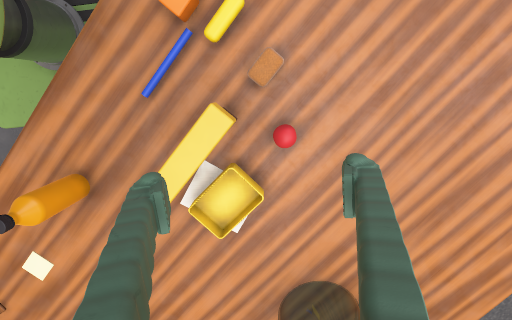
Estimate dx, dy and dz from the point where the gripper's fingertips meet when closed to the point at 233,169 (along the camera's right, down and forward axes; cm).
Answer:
(-4.5, -0.2, 33.7)

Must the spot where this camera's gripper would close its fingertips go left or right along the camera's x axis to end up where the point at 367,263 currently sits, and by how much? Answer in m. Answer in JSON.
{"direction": "right", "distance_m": 0.041}

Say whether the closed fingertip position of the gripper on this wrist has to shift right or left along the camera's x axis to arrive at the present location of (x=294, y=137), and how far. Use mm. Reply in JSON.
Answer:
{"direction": "right", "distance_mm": 78}

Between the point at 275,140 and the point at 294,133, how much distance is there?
0.134 feet

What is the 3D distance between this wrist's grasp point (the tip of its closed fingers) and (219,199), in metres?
0.413

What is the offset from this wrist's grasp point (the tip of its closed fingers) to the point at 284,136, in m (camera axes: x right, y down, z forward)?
(0.057, -0.068, 0.317)

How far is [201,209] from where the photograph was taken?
0.638 m

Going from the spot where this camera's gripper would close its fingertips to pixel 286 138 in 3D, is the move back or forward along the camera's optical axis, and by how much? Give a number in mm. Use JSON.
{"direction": "forward", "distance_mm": 317}

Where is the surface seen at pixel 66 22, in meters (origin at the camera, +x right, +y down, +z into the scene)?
(-0.504, -0.366, 0.742)

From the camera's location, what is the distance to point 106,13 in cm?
55.1

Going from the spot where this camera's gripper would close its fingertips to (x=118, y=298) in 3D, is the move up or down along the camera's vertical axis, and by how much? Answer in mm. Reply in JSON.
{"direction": "down", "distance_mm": 26}

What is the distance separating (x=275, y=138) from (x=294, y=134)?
3.9 centimetres

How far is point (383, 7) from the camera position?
0.532 meters

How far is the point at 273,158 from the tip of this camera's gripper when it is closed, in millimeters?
381

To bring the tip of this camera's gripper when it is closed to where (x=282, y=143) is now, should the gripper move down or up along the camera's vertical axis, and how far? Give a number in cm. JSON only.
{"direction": "up", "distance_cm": 5.4}

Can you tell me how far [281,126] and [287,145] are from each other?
0.041 meters

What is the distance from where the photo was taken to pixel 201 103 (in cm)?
58.7

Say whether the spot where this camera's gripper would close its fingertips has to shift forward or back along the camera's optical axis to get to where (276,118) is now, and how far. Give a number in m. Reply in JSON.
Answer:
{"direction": "forward", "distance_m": 0.357}

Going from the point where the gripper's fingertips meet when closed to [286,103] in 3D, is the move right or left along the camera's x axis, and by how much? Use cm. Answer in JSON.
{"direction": "right", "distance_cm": 6.5}

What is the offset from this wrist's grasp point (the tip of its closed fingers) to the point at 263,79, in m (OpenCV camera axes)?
(0.016, -0.178, 0.310)
